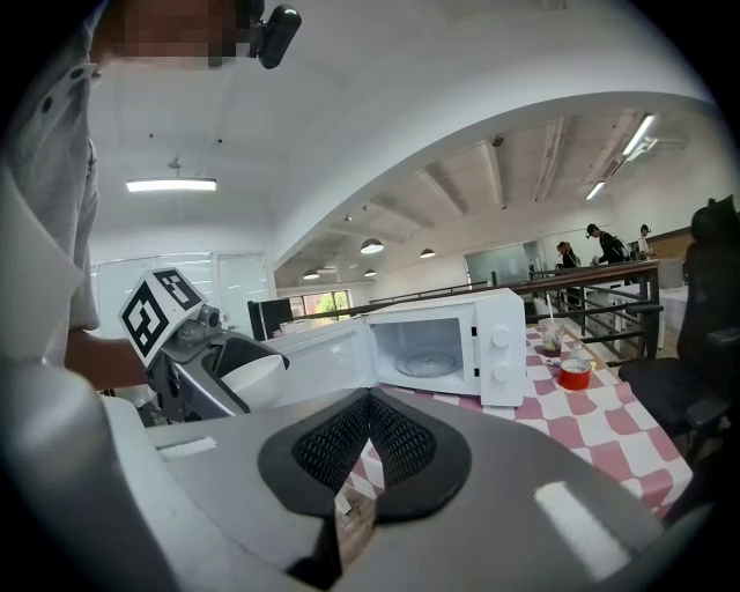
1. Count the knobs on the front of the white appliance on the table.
There are two knobs on its front.
2. what depth is pixel x=436, y=364 at
Round it.
I'd estimate 0.5 meters.
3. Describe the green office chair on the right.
The office chair on the right is black, not green.
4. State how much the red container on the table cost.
Can't tell from the photo.
5. How far away from the viewer does pixel x=350, y=282 sit? Round it.
Depth: 5.5 meters.
6. Please identify which of the bowl @ x=253, y=379 and the microwave @ x=446, y=345 is nearest the camera.
Looks like the bowl.
